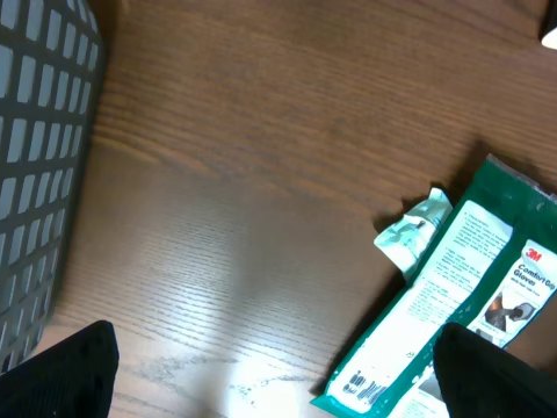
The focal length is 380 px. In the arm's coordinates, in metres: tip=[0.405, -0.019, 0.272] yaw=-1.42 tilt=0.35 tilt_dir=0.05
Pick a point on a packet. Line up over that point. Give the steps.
Packet: pixel (403, 242)
Where the gripper would land: (261, 212)
Gap right in the image ~ 0.136 m
Gap up in the image ~ -0.026 m
Image right, in the arm's axes = (cos(yaw), sin(yaw)) = (cos(-1.42), sin(-1.42)) = (0.150, -0.989)
Image up, in the arm's axes = (-sin(yaw), cos(yaw)) = (0.989, 0.150)
Move = gap right * image right + gap up * image up = 0.136 * (0.150, -0.989) + (-0.026) * (0.989, 0.150) = (-0.005, -0.138) m
Goal = tip + move = (0.405, -0.019) + (-0.005, -0.138) = (0.400, -0.157) m
Distance to move = sqrt((-0.005)**2 + (-0.138)**2) = 0.138 m
Lined up before moving (within 0.02 m)? 0.138 >= 0.02, so no
